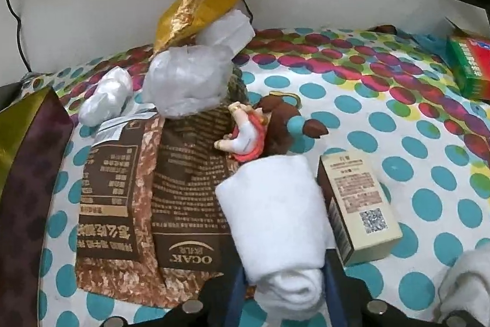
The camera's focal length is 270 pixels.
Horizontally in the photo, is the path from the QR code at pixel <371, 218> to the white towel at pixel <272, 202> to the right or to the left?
Left
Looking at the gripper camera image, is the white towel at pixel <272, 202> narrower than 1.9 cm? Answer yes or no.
No
